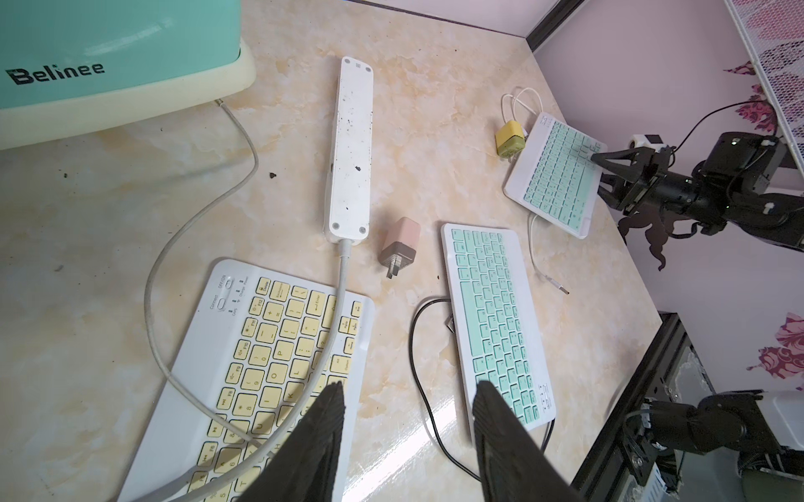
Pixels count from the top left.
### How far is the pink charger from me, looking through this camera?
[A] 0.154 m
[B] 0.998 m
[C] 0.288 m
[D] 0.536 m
[C] 0.288 m

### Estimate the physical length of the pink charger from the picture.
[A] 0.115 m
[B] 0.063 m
[B] 0.063 m

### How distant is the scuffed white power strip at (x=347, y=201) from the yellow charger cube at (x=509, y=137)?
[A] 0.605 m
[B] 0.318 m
[B] 0.318 m

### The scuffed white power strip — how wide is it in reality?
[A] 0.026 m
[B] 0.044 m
[B] 0.044 m

